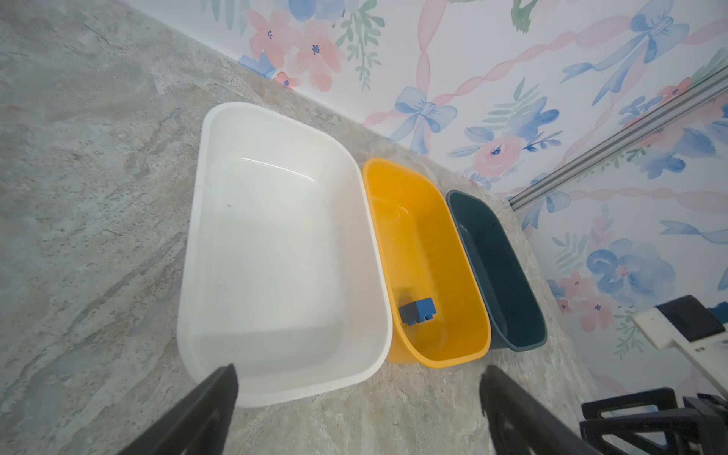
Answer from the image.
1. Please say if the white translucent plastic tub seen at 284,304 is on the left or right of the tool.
Left
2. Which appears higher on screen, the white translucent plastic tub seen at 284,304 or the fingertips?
The white translucent plastic tub seen at 284,304
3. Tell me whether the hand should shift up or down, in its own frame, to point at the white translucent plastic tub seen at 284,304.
Down
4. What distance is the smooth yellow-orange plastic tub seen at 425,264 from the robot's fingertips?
Approximately 0.323 m
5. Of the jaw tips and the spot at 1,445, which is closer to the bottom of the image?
The spot at 1,445
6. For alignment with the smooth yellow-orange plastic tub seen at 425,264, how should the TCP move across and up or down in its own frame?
Right: 0.110 m and down: 0.131 m
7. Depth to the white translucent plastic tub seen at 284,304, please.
Approximately 0.247 m
